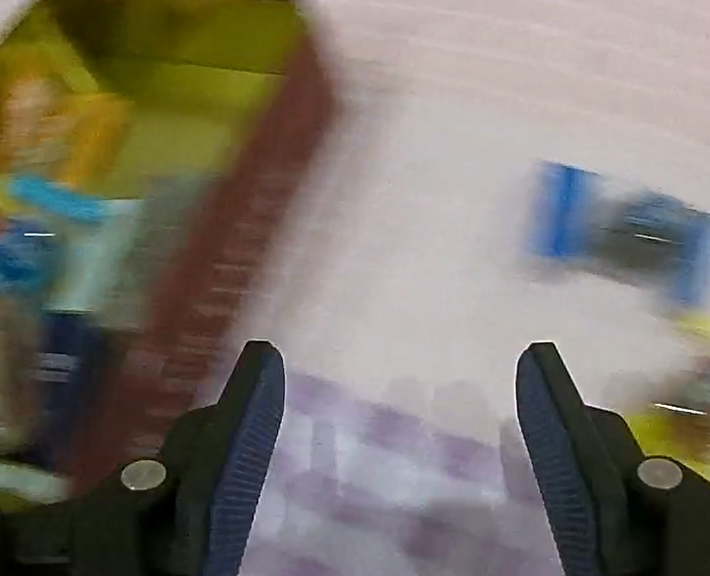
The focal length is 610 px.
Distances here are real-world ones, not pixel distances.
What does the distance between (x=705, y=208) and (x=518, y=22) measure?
0.120m

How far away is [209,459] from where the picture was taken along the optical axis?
0.284 ft

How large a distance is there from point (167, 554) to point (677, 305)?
6.86 inches

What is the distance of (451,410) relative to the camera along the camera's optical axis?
188 mm

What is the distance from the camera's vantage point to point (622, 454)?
0.082 meters

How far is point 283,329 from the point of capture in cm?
21.2

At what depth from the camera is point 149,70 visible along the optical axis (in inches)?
11.32

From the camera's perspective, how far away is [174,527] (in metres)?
0.076

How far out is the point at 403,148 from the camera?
0.766 ft

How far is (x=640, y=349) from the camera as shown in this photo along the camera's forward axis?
0.181 metres

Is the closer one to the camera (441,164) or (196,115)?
(441,164)

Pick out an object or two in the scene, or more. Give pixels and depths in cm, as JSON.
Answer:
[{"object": "blue candy", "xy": [621, 233], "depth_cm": 18.0}, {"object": "gold tin", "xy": [245, 223], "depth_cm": 19.9}, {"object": "tabletop", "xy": [482, 45], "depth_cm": 24.7}]

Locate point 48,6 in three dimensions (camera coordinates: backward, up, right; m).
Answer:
(-0.265, 0.139, -0.164)

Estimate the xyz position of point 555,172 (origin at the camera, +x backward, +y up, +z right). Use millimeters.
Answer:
(-201, 39, 69)

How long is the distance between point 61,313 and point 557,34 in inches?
9.29

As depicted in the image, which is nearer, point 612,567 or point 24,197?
point 612,567

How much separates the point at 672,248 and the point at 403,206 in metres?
0.097

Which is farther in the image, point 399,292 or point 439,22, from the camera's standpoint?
point 439,22
